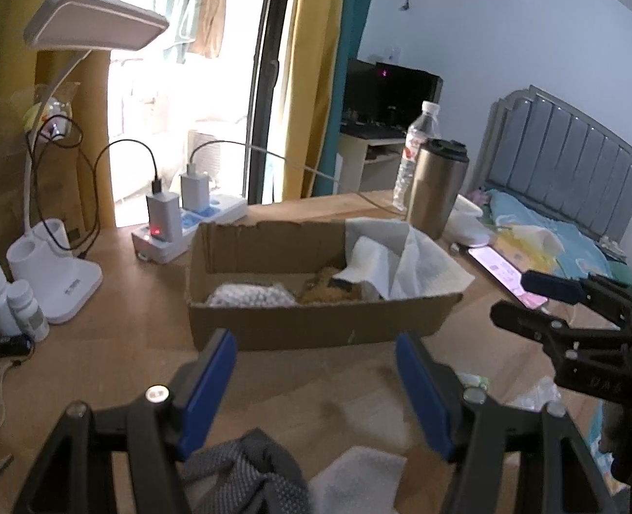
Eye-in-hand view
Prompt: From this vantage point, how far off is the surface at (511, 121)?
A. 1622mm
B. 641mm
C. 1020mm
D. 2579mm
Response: A

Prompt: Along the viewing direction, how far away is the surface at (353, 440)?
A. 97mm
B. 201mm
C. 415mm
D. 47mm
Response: B

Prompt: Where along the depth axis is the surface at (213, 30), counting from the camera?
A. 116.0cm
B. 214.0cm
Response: A

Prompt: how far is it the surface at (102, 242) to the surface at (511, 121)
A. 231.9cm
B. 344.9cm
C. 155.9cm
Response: A

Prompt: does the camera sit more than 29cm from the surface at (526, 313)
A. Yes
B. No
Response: B

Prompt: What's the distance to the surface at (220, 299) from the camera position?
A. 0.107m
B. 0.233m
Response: B

